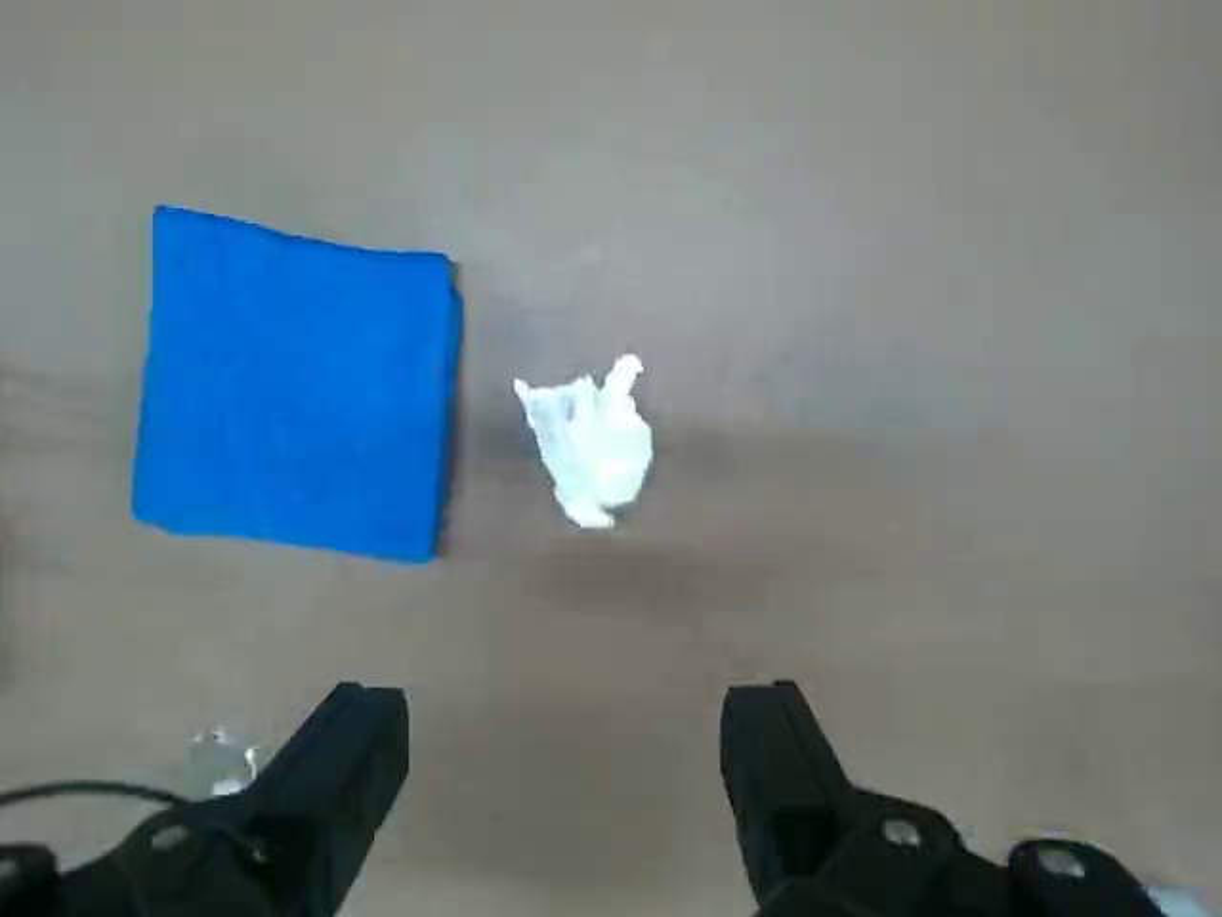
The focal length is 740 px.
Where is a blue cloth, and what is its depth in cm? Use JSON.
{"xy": [302, 363], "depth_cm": 42.6}
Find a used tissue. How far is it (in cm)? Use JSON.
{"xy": [592, 434], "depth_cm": 44.2}
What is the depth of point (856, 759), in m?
0.502
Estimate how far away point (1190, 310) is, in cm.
45.6
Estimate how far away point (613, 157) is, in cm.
44.1
